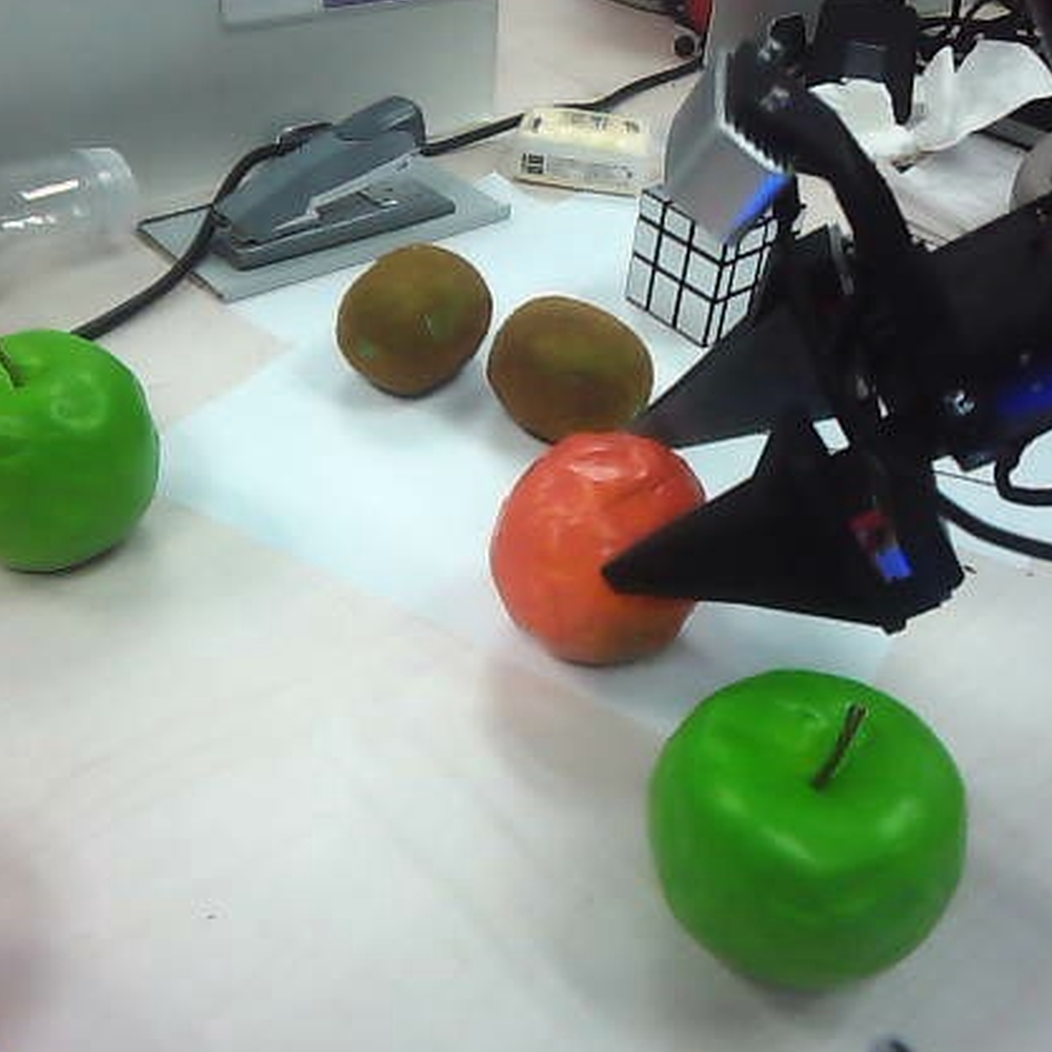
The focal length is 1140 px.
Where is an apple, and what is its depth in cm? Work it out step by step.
Position in the image: (806, 804)
Opposite edges: (650, 830), (965, 830)
Size in pixels = 965 - 650 = 315 px
Real size ≈ 7.8 cm
Distance from the camera = focal length × real size / size in pixels = 1140 × 7.8 / 315 = 28.2 cm
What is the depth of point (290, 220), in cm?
57.8
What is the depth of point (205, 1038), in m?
0.291
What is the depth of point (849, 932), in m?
0.272
